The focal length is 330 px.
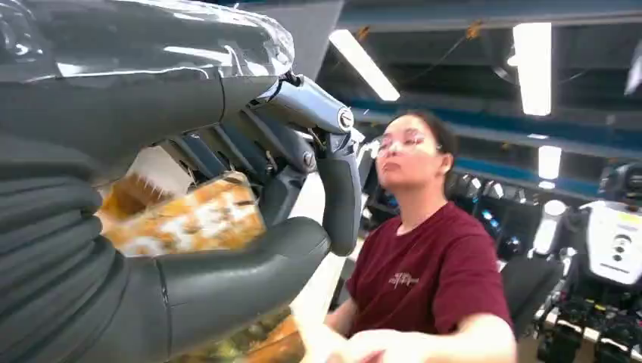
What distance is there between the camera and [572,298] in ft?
5.04

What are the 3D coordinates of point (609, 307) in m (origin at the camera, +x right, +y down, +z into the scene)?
(1.290, 0.568, 1.462)

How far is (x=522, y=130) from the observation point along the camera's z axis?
11.472 feet

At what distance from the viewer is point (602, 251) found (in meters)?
1.45

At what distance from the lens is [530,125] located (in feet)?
11.35

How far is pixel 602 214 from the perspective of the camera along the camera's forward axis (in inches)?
58.61

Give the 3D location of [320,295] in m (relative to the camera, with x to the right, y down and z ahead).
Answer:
(-0.009, 0.192, 0.555)

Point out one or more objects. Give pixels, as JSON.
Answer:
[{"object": "card", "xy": [189, 219]}]

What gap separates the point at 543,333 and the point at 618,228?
0.63 meters

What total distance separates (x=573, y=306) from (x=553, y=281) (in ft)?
4.14

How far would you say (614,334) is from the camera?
56.18 inches

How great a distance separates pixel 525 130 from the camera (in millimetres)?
3473

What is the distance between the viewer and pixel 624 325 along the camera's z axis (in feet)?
4.59
